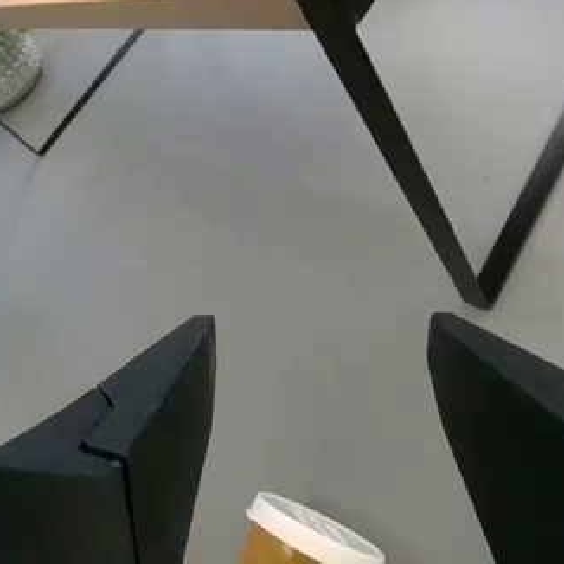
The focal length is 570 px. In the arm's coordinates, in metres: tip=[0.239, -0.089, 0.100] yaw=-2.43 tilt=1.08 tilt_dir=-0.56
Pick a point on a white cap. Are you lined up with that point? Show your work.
White cap: pixel (294, 523)
Going straight down, the gripper lands at: (483, 486)
Offset right in the image ≈ -0.051 m
Offset up in the image ≈ -0.014 m
Image right, in the arm's axes = (cos(yaw), sin(yaw)) = (cos(-2.43), sin(-2.43)) = (-0.757, -0.653)
Image up, in the arm's axes = (-sin(yaw), cos(yaw)) = (0.653, -0.757)
Move = offset right · image right + offset up · image up = -0.051 · (-0.757, -0.653) + (-0.014) · (0.653, -0.757) = (0.029, 0.044) m
New position = tip + move = (0.239, -0.089) + (0.029, 0.044) = (0.268, -0.045) m
Distance to move = √(0.029² + 0.044²) = 0.053 m
Lined up (within 0.02 m)? 0.053 ≥ 0.02, so no
